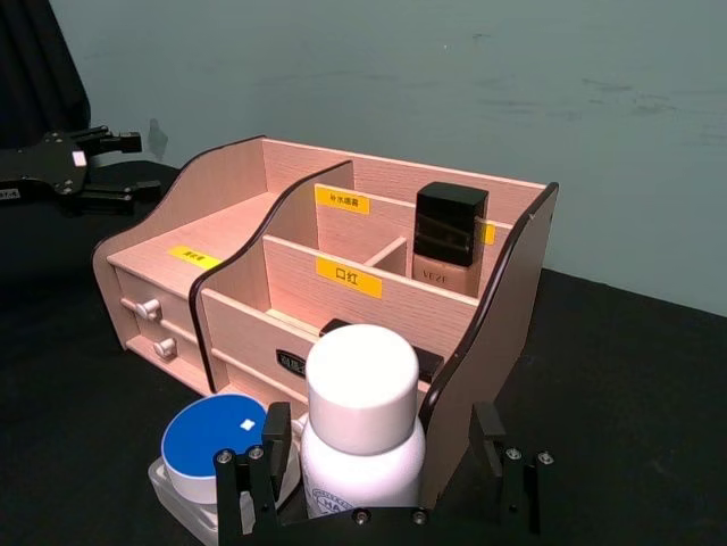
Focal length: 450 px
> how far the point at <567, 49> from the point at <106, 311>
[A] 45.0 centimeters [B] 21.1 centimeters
A
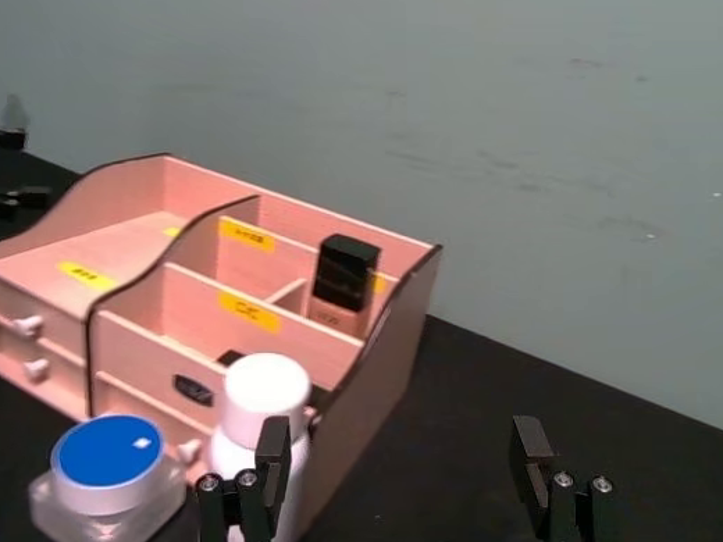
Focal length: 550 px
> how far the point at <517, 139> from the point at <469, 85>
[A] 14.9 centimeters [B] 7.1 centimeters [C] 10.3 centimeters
B
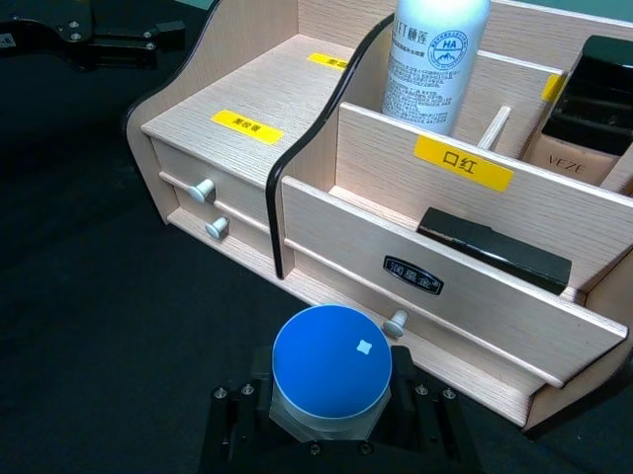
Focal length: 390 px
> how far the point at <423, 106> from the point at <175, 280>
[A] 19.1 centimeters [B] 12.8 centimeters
A
